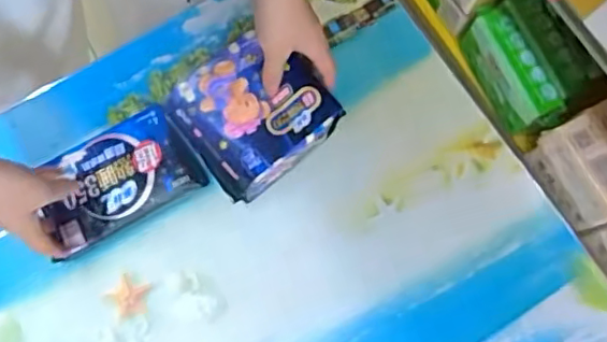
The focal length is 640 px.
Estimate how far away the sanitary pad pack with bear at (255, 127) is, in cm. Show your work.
Edges: (195, 154), (312, 61)
Real size ≈ 13.7 cm
Apparent size = √((312 - 195)² + (154 - 61)²) = 149 px
Depth = focal length × real size / apparent size = 640 × 13.7 / 149 = 58.8 cm
